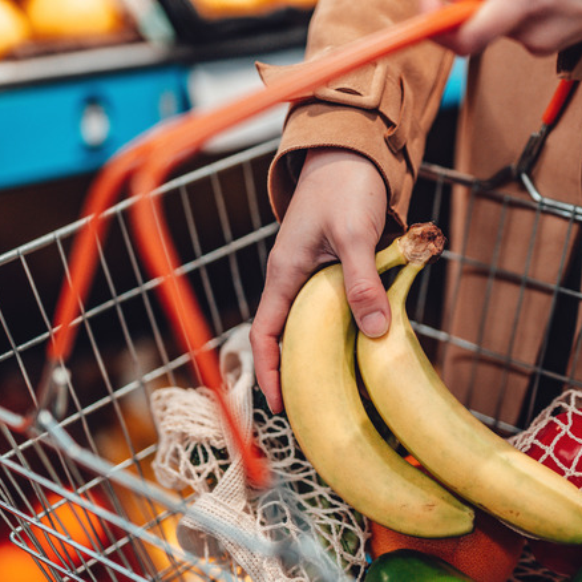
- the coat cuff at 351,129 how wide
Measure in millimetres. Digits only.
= 109
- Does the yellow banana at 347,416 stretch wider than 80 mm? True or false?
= false
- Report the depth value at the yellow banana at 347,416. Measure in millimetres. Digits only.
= 520
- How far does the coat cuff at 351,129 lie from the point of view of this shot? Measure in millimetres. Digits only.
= 581
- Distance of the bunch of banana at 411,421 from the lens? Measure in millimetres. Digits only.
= 519
